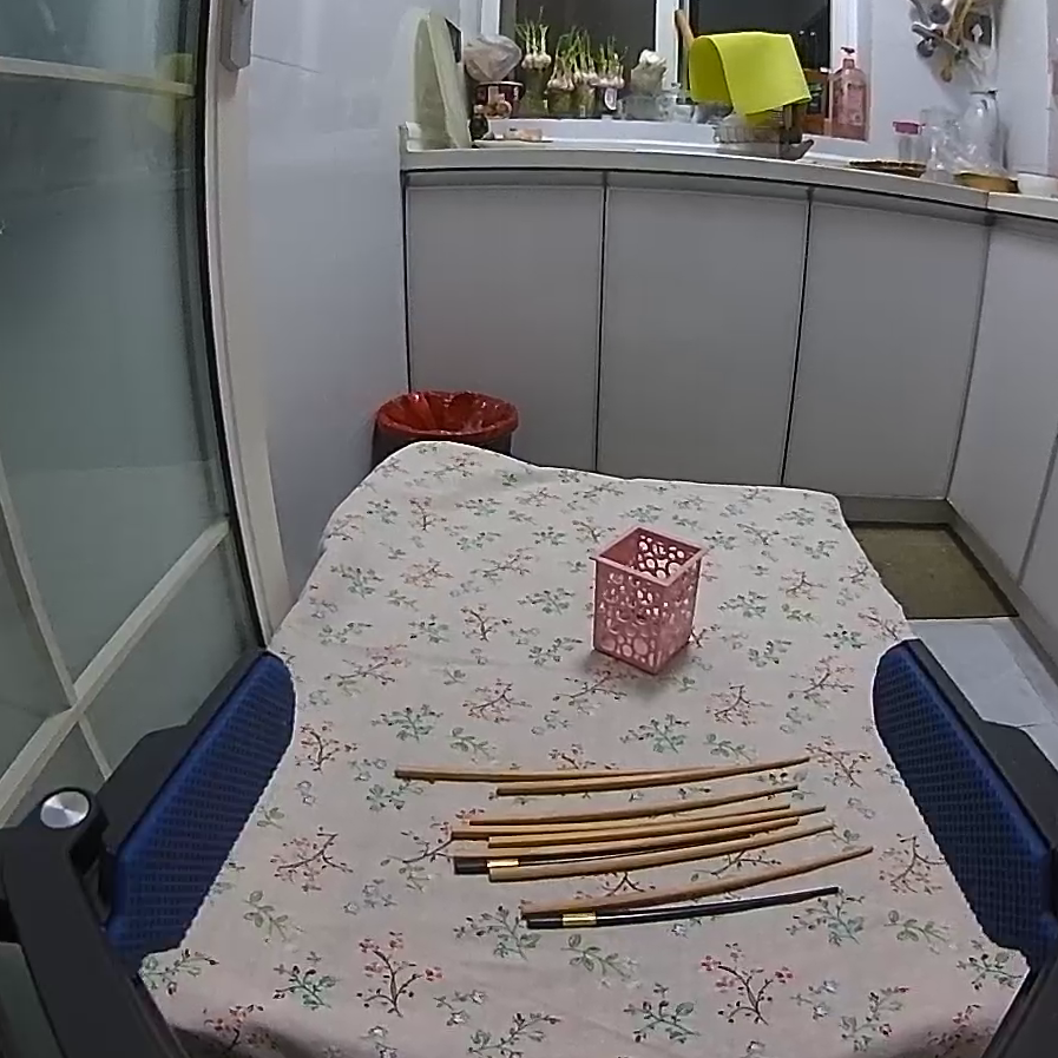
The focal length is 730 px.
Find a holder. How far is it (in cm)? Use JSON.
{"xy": [646, 584], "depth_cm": 60.2}
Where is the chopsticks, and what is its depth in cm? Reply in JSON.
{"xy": [643, 842], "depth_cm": 44.6}
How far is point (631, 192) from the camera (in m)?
1.348
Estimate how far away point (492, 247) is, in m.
1.402
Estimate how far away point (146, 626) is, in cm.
44.7
